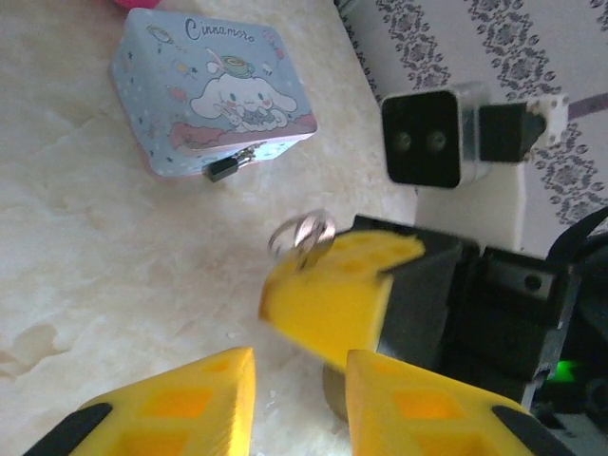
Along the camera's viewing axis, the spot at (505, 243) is 157 mm out.
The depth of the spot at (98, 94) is 341 mm.
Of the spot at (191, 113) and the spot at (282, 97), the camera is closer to the spot at (191, 113).
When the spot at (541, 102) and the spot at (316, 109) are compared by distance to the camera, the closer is the spot at (541, 102).
